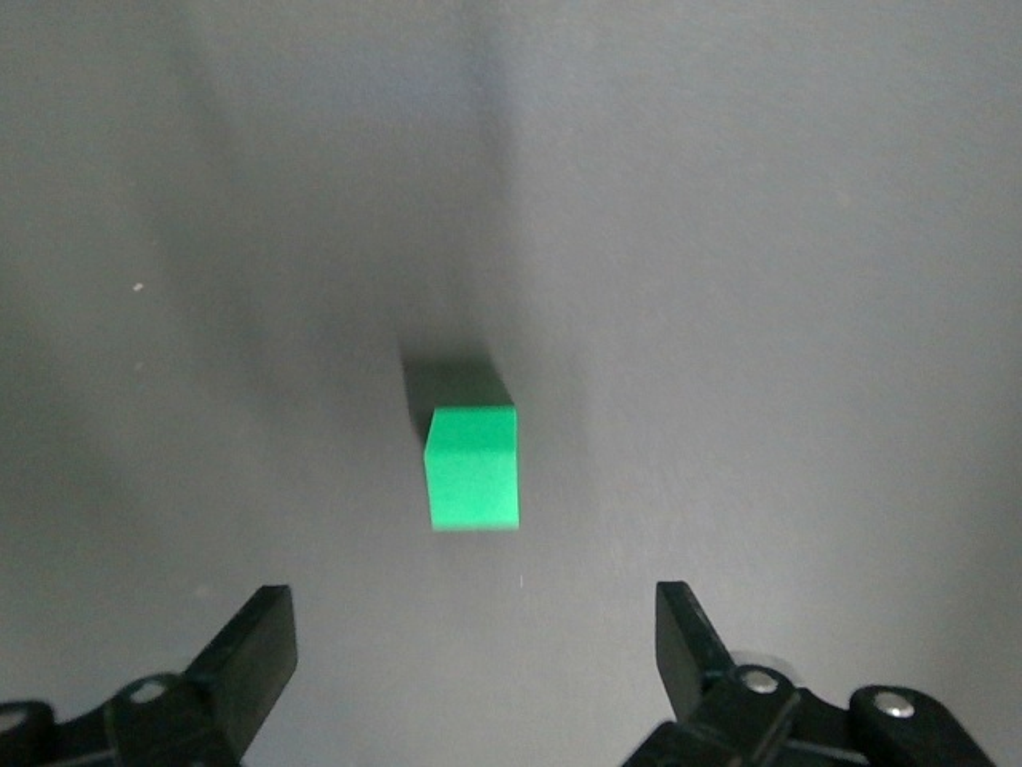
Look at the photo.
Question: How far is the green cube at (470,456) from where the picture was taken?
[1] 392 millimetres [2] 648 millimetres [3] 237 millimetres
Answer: 3

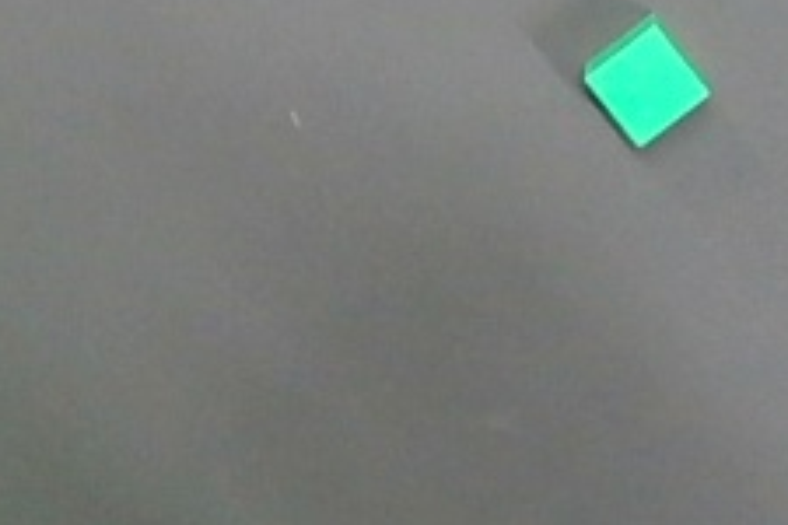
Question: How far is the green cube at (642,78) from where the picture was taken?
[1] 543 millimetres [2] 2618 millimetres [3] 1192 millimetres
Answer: 1

